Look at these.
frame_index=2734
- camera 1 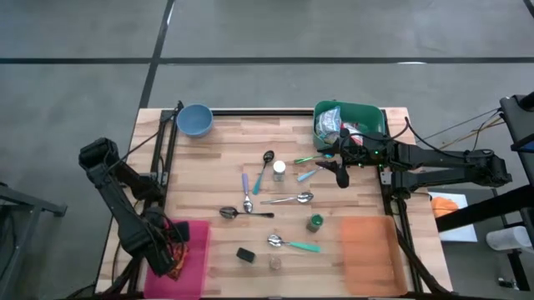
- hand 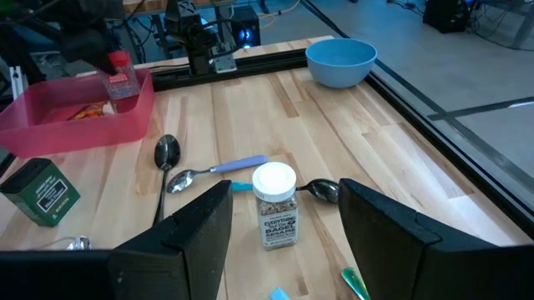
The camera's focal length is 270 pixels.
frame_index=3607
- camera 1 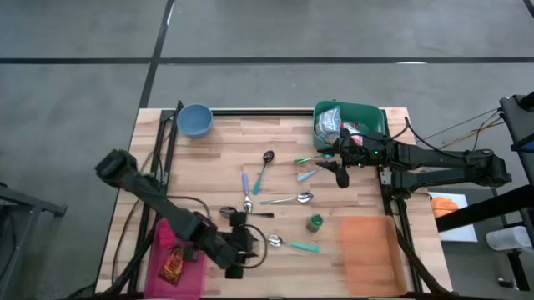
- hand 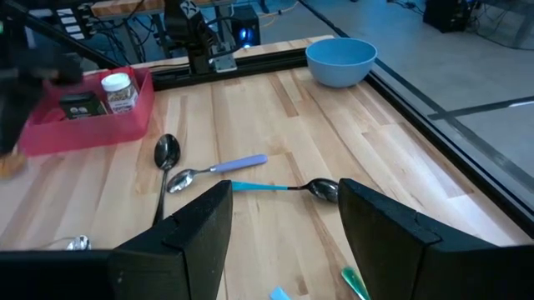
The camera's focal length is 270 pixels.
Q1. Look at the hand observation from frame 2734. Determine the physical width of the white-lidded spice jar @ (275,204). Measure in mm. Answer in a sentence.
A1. It's about 42 mm across.

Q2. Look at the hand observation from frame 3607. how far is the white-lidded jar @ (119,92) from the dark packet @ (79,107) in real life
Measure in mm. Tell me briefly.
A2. Close to 84 mm.

